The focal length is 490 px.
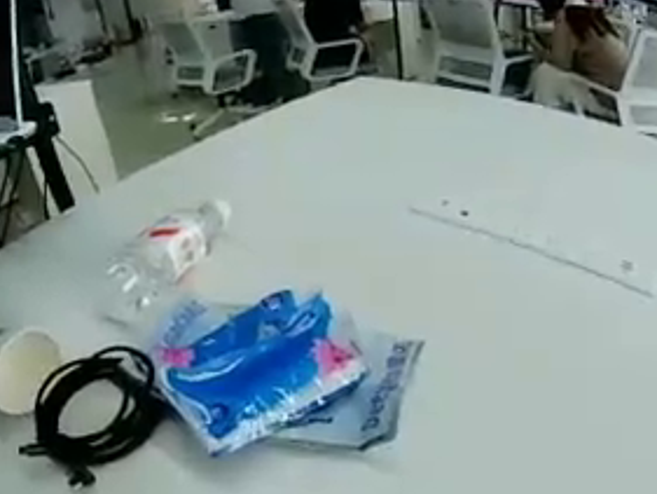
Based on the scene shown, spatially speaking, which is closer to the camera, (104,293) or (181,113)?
(104,293)

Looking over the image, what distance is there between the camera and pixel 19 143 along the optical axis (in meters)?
0.559

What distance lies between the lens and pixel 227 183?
2.254 ft

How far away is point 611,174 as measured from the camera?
677mm

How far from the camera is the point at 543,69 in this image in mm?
2344

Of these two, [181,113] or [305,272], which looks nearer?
[305,272]

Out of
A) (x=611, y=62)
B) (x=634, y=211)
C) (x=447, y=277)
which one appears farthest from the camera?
(x=611, y=62)

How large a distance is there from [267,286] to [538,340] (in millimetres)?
249

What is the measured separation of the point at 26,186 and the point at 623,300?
86.42 inches

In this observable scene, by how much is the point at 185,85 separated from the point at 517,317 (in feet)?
10.722

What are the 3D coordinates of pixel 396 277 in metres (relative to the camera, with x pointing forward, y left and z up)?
(0.463, -0.064, -0.027)

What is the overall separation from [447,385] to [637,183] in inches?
21.21

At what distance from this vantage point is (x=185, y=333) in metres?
0.389

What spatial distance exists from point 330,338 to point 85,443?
196mm

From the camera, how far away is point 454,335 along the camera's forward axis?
0.390 meters

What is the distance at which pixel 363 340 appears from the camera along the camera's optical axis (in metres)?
0.372

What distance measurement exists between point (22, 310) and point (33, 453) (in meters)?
0.236

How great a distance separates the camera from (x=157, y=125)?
144.40 inches

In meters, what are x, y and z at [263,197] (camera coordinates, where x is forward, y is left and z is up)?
(0.636, 0.083, 0.064)

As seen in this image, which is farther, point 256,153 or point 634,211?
point 256,153

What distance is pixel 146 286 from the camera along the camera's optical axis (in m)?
0.432

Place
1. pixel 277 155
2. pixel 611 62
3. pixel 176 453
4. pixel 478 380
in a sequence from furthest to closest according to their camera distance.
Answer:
pixel 611 62 > pixel 277 155 > pixel 478 380 > pixel 176 453

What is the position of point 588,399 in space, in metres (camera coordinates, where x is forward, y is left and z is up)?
(0.323, -0.200, -0.101)
